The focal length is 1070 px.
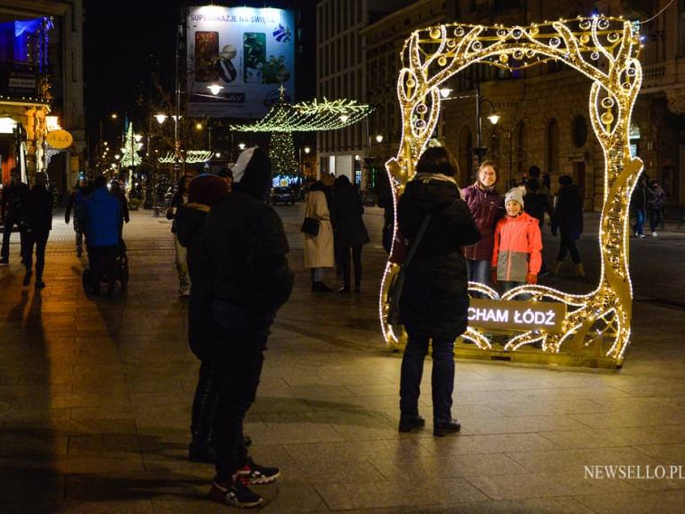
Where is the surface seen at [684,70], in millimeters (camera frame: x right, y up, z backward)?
(12344, 6744, -38547)

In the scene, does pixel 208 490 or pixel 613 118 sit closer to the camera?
pixel 208 490

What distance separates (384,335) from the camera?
10439 mm

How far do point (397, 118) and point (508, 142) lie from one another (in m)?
21.9

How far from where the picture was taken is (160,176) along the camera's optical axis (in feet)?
231

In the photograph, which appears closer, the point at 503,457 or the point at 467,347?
the point at 503,457

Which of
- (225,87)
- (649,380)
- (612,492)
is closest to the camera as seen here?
(612,492)

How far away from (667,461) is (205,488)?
2.71 metres

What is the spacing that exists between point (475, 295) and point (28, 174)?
2875 centimetres

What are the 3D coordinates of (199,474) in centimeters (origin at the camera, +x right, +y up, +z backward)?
(-81, -123, -605)

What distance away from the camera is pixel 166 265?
20753 millimetres

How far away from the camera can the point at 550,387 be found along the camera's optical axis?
335 inches

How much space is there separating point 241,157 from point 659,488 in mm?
2902

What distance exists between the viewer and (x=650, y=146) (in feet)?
138

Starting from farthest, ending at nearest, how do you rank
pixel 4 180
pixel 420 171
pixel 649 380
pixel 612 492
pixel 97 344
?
pixel 4 180 > pixel 97 344 > pixel 649 380 > pixel 420 171 > pixel 612 492

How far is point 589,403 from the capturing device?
7929 millimetres

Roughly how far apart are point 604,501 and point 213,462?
2.24 metres

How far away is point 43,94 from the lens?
114ft

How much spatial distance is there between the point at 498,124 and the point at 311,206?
1574 inches

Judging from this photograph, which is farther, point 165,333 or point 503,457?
point 165,333

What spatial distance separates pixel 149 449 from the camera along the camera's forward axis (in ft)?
21.5

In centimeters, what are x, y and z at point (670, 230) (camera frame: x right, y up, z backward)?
(1031, 84, -3360)

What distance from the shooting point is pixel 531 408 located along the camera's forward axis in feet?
25.4
